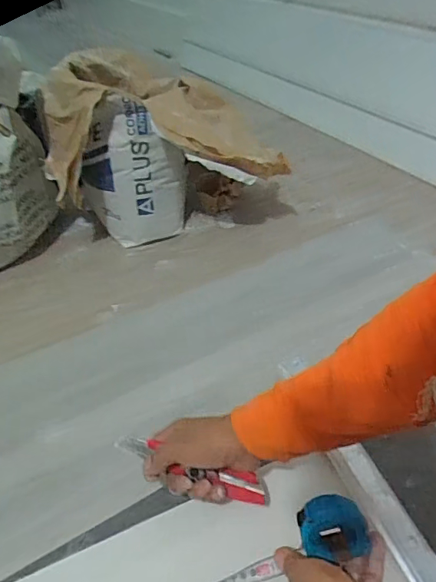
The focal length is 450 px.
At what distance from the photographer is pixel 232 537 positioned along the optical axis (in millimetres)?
483

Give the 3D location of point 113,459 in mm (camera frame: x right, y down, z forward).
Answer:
(-132, 212, 562)

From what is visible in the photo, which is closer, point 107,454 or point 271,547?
point 271,547

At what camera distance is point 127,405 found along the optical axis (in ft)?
2.032

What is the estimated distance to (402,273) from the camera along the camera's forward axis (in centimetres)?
82.3

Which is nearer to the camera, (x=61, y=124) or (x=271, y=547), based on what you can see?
(x=271, y=547)

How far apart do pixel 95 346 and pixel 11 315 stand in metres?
0.212

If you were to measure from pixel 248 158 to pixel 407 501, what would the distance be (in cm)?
56.7

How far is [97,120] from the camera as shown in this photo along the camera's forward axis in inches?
29.60

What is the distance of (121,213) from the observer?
873 mm

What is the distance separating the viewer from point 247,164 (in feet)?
2.563

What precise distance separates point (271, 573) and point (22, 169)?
0.715 meters

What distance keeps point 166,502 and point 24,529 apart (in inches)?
6.43

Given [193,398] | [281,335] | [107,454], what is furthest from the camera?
[281,335]

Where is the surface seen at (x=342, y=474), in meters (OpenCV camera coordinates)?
(0.142, 0.209, 0.508)

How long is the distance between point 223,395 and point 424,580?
1.022 ft

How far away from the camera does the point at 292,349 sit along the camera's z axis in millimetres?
690

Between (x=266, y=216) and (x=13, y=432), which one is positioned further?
(x=266, y=216)

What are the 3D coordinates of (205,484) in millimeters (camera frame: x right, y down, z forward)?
(-13, 202, 467)

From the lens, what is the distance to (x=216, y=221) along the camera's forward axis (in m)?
0.967

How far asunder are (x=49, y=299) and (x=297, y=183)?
61.9 centimetres

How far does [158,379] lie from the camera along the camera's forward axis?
649 mm

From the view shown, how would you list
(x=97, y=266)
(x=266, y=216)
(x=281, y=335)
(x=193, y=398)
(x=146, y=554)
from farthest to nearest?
1. (x=266, y=216)
2. (x=97, y=266)
3. (x=281, y=335)
4. (x=193, y=398)
5. (x=146, y=554)
